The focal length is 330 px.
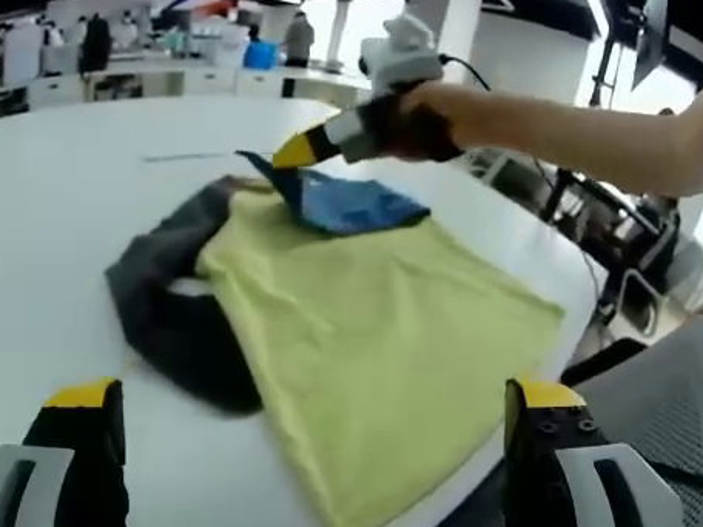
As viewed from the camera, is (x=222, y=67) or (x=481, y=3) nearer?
(x=222, y=67)

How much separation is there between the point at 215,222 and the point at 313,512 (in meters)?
0.272

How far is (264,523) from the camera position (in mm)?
132

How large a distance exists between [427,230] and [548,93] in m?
4.427

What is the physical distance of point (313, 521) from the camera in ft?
0.458

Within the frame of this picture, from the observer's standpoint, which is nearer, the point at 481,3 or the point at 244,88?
the point at 244,88

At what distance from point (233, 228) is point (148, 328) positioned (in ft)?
0.463

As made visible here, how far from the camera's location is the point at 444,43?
10.907 feet

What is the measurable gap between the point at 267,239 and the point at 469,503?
11.88 inches

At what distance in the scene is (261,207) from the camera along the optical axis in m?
0.381

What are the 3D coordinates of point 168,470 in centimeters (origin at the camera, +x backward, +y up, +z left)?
(-14.0, -12.3, 10.0)

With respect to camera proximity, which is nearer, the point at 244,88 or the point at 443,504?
the point at 443,504

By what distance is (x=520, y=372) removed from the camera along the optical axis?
27.3 cm

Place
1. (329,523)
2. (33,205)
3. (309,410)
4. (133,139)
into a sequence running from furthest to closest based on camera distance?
(133,139), (33,205), (309,410), (329,523)

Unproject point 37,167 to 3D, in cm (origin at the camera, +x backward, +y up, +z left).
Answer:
(-33.6, 15.6, 51.6)

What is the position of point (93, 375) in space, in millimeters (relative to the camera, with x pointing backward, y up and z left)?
(-167, -83, 177)

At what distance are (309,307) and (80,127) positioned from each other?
2.326ft

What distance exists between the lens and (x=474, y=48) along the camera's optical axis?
12.518 feet

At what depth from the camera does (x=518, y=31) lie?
328.0 centimetres

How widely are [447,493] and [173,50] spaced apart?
673.0 centimetres

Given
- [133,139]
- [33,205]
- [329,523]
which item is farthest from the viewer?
[133,139]

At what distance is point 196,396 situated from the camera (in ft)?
0.610

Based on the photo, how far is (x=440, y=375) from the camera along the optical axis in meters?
0.254
